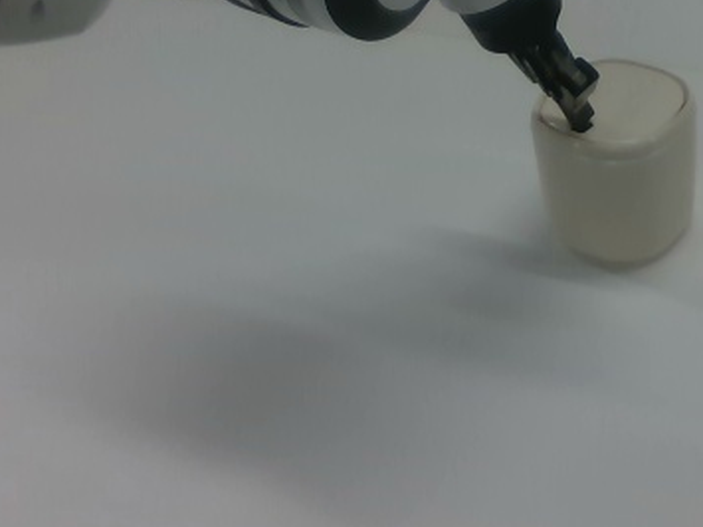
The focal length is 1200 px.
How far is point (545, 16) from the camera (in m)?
0.899
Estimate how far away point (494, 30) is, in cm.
89.5
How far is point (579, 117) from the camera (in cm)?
99.5
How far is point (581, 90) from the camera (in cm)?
91.6
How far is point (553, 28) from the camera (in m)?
0.908
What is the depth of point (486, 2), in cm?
86.4
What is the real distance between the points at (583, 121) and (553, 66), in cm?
9.8
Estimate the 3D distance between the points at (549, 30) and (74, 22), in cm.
38.4
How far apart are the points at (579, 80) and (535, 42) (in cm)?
4.5
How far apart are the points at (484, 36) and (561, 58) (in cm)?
6.3
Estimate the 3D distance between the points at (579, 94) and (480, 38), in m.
0.087
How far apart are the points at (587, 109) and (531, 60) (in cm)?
8.8
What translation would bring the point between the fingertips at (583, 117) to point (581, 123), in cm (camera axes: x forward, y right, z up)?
-1.6, -0.3, -0.5
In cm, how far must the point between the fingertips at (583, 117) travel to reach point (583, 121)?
1.8
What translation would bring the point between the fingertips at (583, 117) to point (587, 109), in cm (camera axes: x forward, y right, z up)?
-2.1, 0.1, 0.7
